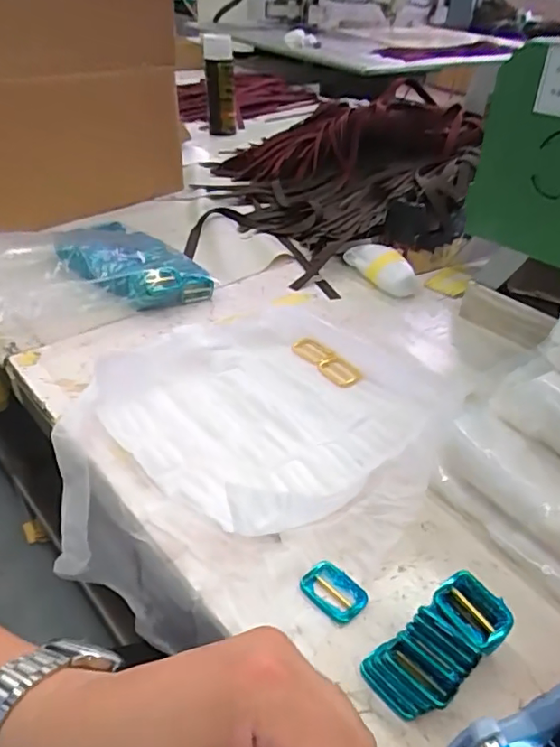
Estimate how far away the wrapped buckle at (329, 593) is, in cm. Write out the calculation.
Edges: (309, 570), (358, 614)
Real span ≈ 4.6 cm
Apparent span = √((358 - 309)² + (614 - 570)²) = 66 px
Focal length ≈ 550 px
Depth = focal length · real span / apparent span = 550 · 4.6 / 66 = 38.3 cm
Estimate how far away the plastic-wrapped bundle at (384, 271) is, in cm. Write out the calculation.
Edges: (354, 246), (414, 294)
Real span ≈ 10.5 cm
Apparent span = √((414 - 354)² + (294 - 246)²) = 77 px
Depth = focal length · real span / apparent span = 550 · 10.5 / 77 = 75.0 cm
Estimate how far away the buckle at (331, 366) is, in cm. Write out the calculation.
Edges: (298, 340), (355, 384)
Real span ≈ 7.8 cm
Apparent span = √((355 - 298)² + (384 - 340)²) = 72 px
Depth = focal length · real span / apparent span = 550 · 7.8 / 72 = 59.6 cm
